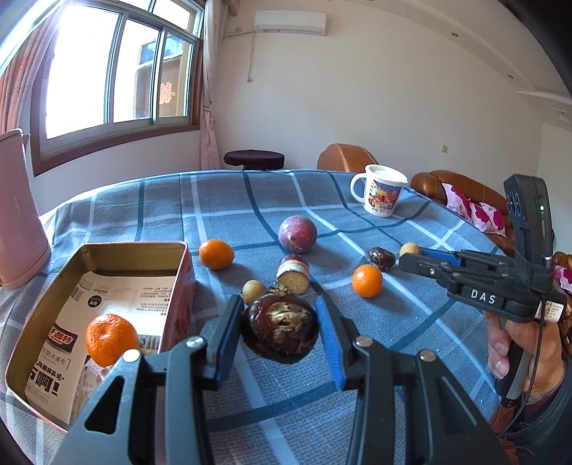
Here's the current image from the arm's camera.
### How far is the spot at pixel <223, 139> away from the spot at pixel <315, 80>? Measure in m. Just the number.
1.29

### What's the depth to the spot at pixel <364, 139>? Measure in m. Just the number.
2.19

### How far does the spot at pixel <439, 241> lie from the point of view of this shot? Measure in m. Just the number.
0.36

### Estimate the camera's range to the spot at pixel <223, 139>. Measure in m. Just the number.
2.34

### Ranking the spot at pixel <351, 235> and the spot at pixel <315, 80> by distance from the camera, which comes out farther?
spot at pixel <315, 80>

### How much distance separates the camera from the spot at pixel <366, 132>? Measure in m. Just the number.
2.14

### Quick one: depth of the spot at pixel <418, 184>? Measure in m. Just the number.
2.14

